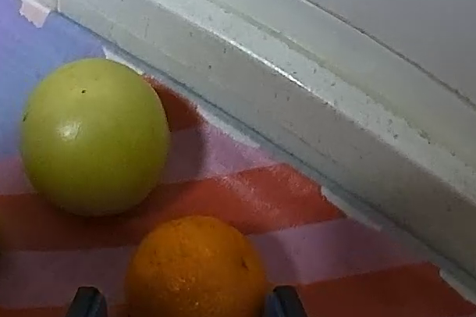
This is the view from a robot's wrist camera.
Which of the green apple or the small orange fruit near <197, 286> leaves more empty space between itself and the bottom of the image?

the green apple

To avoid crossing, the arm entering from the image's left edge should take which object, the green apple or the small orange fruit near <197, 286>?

the green apple

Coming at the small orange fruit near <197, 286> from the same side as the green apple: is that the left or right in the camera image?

left

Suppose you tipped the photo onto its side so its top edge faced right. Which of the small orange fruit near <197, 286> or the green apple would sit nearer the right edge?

the green apple

